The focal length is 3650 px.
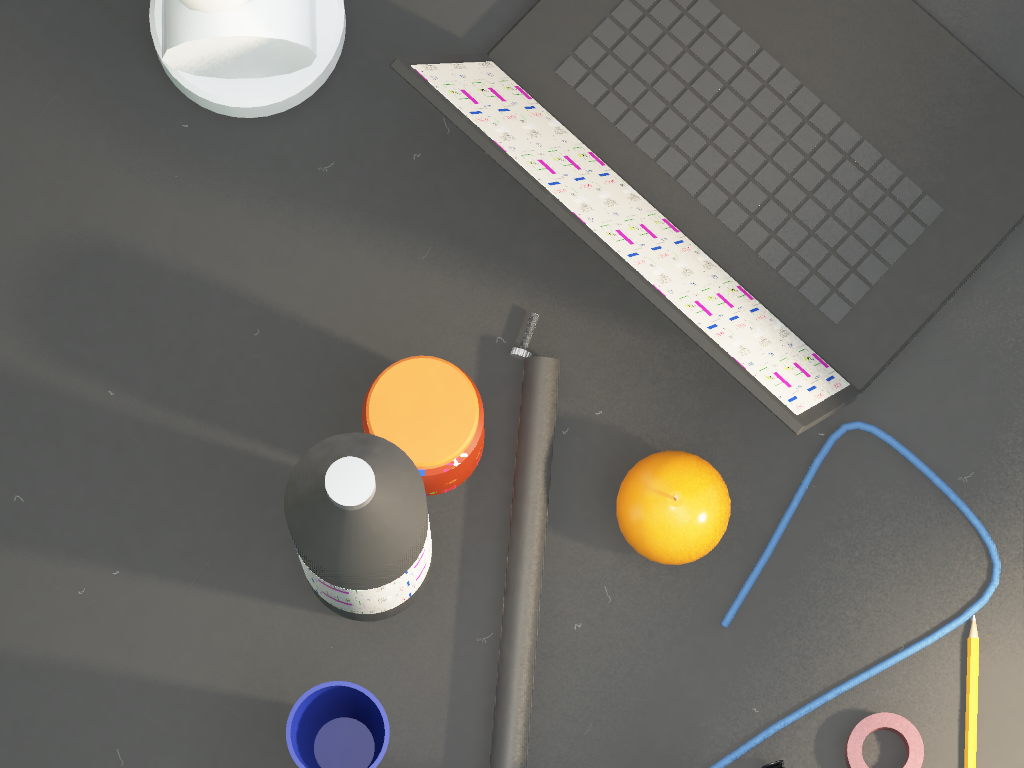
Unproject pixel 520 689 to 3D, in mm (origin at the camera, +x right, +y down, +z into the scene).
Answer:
(6, 204, 2440)

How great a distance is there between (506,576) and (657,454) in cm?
13.2

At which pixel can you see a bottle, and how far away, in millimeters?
(360, 525), 2208 millimeters

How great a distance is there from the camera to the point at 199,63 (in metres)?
2.44

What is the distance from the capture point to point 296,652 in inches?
97.21

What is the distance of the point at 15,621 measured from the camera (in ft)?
8.11

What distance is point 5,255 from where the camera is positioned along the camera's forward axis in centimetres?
252.1

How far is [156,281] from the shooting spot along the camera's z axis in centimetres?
251.8

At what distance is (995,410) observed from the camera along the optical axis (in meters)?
2.50

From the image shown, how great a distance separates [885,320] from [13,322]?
59.9 centimetres

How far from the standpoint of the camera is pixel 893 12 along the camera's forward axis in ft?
8.35

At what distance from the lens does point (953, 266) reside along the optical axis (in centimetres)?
251.0

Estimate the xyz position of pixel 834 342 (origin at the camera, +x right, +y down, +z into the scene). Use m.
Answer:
(0.221, -0.028, 2.500)

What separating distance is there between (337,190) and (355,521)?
39.3 cm

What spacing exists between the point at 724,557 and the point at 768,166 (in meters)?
0.27
